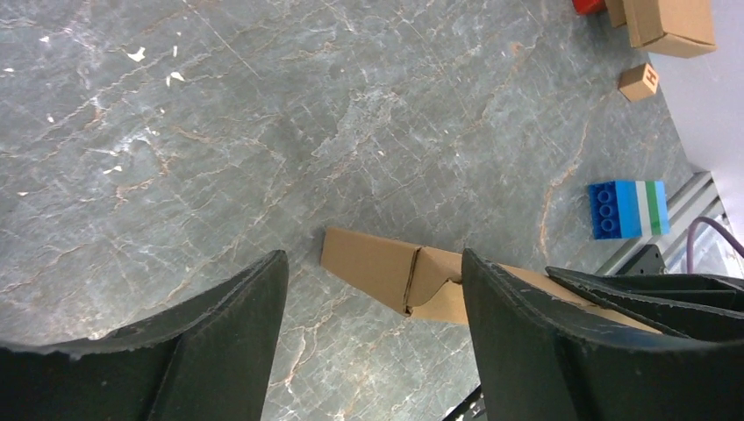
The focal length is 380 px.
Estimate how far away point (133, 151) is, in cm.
23.7
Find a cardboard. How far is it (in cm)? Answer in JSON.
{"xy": [404, 272], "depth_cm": 17.4}
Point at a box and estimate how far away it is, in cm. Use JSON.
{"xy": [639, 79], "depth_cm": 46.7}
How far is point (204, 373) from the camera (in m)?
0.08
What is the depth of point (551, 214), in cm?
40.4
